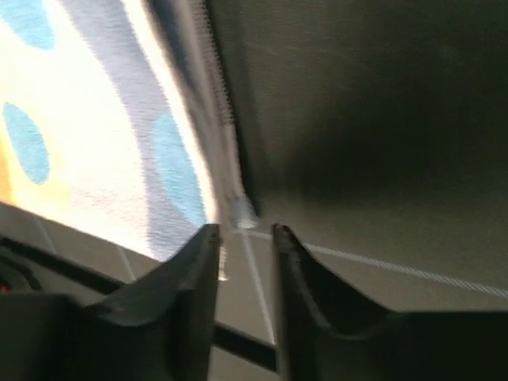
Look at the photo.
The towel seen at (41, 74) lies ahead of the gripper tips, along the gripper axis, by 6.6 cm.
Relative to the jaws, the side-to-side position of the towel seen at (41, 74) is 8.5 cm to the left.
